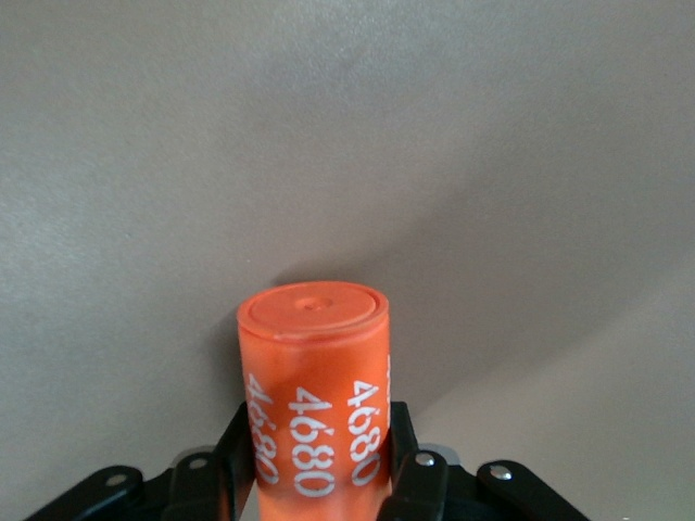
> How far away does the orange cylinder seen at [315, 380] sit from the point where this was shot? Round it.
About 11 cm
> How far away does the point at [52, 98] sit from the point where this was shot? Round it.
About 12 cm
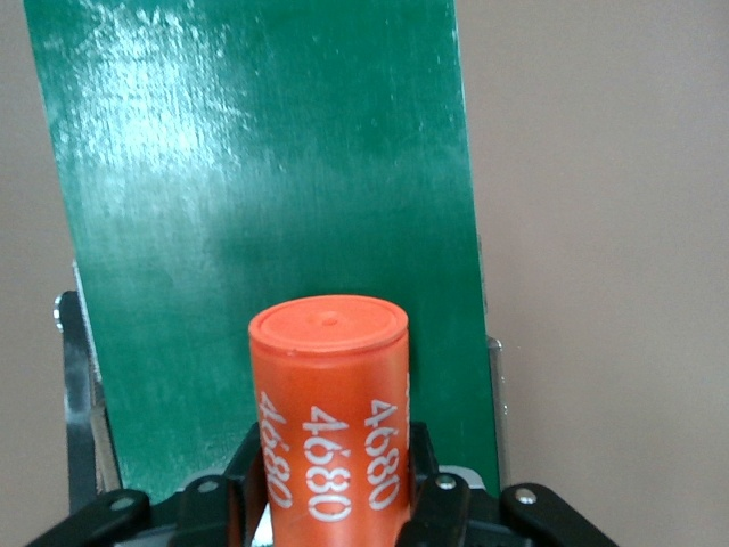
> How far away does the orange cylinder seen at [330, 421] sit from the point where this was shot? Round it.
About 11 cm
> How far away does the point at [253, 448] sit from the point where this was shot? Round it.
About 14 cm
